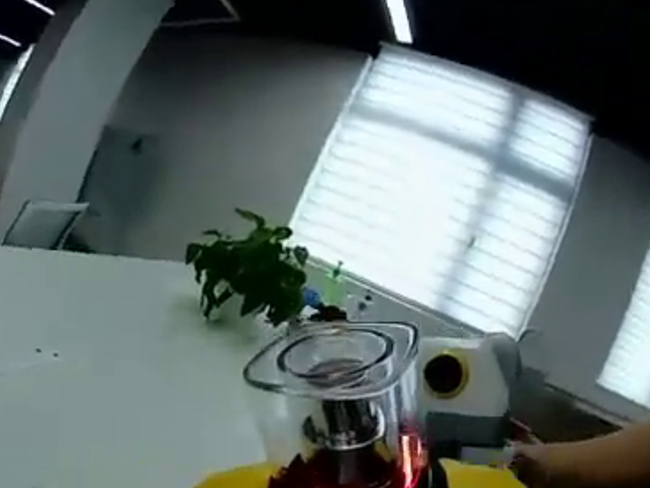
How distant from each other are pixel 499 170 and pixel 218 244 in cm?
206.5

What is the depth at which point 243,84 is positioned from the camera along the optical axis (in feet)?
9.857

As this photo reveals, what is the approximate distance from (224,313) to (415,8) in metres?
2.535

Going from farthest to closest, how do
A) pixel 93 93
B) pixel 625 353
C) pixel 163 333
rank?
pixel 93 93 > pixel 625 353 > pixel 163 333

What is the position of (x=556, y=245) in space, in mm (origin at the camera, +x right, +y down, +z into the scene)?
(1529, -28, 2178)

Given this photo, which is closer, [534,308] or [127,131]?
[534,308]

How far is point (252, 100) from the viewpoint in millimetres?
2953

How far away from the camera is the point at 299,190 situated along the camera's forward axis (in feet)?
8.991

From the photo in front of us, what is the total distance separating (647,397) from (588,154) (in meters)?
1.833

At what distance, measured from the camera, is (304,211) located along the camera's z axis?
274.1cm

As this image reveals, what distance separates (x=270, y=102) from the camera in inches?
114.45

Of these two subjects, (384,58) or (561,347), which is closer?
(561,347)

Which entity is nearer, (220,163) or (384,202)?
(384,202)

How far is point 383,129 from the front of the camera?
8.709 feet

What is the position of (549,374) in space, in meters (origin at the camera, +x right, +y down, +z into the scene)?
(1.481, 0.830, 2.068)

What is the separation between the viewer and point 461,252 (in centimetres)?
239.9

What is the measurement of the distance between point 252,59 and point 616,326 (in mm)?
3562

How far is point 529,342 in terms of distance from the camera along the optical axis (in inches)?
84.34

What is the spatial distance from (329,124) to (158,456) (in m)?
2.629

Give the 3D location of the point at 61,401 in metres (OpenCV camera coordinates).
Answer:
(-0.395, 0.212, 0.420)

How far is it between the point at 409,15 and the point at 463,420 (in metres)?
2.498

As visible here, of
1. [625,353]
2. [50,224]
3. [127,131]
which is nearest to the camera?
[50,224]

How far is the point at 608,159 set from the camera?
2.105m
